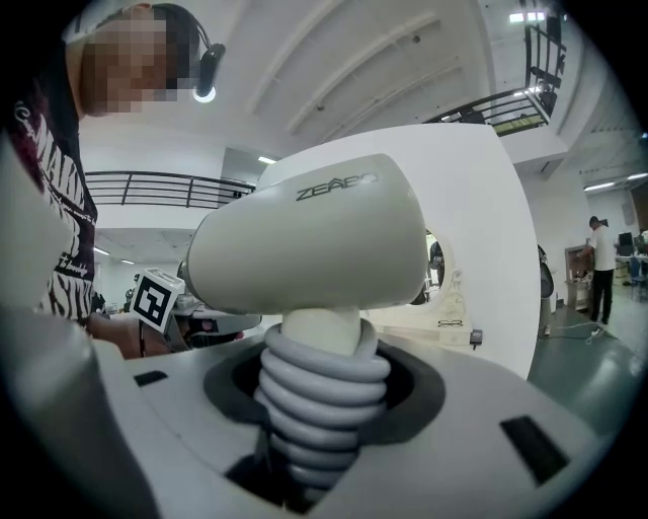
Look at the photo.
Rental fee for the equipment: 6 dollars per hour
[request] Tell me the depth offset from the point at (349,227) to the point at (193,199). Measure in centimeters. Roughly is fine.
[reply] approx. 255 cm
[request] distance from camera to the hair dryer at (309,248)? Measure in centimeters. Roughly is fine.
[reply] approx. 6 cm
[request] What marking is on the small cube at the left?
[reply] It has a black and white square pattern, like a printed visual marker.
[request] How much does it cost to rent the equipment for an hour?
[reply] It costs 6 dollars per hour.
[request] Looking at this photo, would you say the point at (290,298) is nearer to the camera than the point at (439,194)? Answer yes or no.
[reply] yes
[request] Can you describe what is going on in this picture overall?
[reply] A pale grey, rounded device with a coiled cord around its lower part fills the middle of the view, with a large white curved panel behind it. A person in a dark printed shirt stands close by on the left, and another person in a light top and dark trousers is farther back on the right. Railings run along an upper level in the background.
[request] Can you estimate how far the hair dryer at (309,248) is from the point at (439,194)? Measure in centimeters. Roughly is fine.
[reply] approx. 109 cm
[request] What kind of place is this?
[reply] A large indoor workspace
